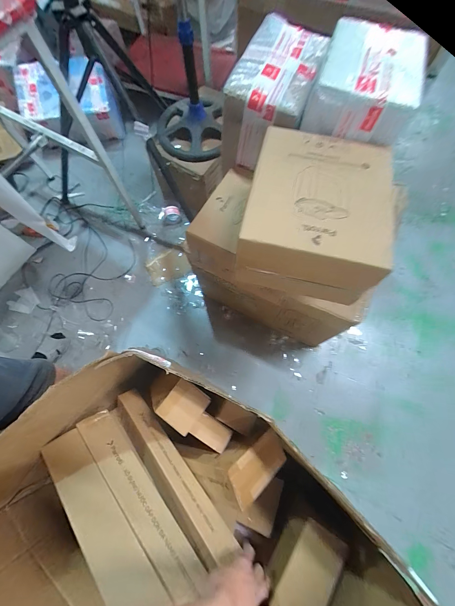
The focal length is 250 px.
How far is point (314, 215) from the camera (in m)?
0.454
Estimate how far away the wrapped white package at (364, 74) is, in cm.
50.3
